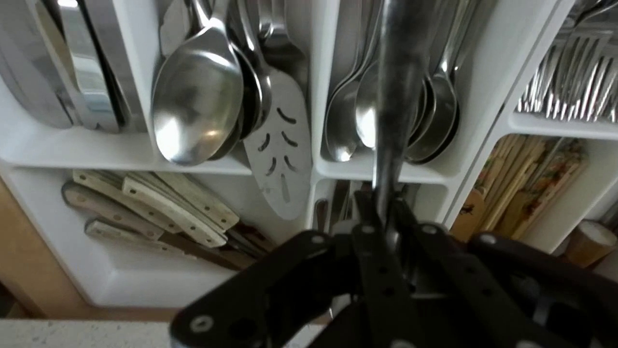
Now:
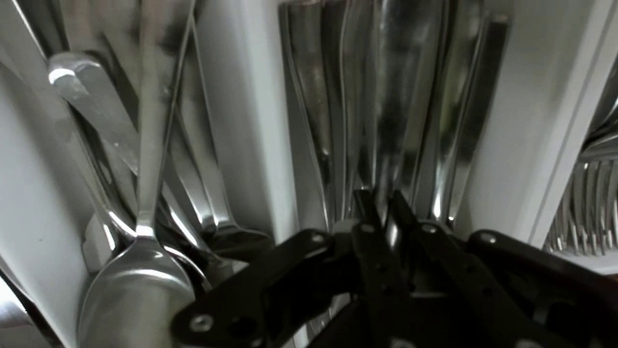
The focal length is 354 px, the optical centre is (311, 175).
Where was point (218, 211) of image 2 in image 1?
[276, 18]
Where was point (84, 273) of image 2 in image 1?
[158, 52]
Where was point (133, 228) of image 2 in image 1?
[208, 16]
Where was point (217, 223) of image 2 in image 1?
[272, 30]
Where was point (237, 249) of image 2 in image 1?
[282, 59]
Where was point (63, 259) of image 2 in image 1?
[147, 32]
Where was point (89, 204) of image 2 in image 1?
out of view
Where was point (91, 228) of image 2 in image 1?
[169, 13]
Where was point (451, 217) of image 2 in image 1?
[456, 67]
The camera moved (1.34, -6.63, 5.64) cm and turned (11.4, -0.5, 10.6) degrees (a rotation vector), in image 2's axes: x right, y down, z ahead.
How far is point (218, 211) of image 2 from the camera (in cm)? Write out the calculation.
Same point in image 1: (276, 18)
Lens distortion: small
Without the rotation = (276, 18) rotated by (-11.4, 0.5, -10.6) degrees = (261, 104)
Shift in y = 104 - 211 = -107 px
Pixels from centre = 104 - 175 = -71 px
Depth = (focal length * move down - pixels from centre * move ahead) / shift = (354 * (-6.63) - (-71) * 5.64) / (-107) = (-2347.02 - (-400.44)) / (-107) = -1946.58 / (-107) = 18.2 cm
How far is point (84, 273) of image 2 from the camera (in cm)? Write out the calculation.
Same point in image 1: (158, 52)
Lens distortion: small
Without the rotation = (158, 52) rotated by (-11.4, 0.5, -10.6) degrees = (155, 155)
Shift in y = 155 - 273 = -118 px
Pixels from centre = 155 - 175 = -20 px
Depth = (focal length * move down - pixels from centre * move ahead) / shift = (354 * (-6.63) - (-20) * 5.64) / (-118) = (-2347.02 - (-112.8)) / (-118) = -2234.22 / (-118) = 18.9 cm
